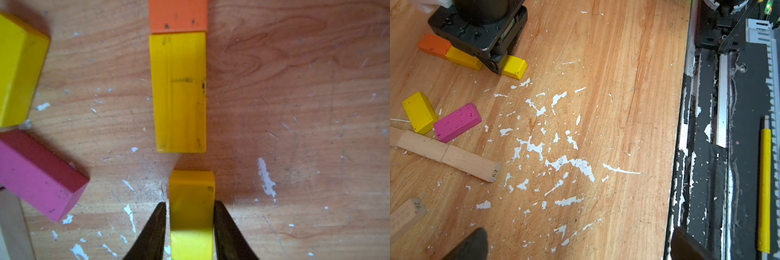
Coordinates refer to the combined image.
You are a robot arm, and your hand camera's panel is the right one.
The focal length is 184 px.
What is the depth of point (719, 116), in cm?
26.1
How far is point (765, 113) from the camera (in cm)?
25.6
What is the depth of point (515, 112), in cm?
28.2
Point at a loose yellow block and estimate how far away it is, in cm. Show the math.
Position in the image: (419, 112)
Edges: (411, 96), (429, 131)
Span in pixels = √((429 − 411)² + (131 − 96)²) = 39 px
True span ≈ 6.3 cm
Depth = focal length × true span / span in pixels = 184 × 6.3 / 39 = 29.7 cm
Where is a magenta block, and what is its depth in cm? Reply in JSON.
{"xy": [457, 121], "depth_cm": 26.6}
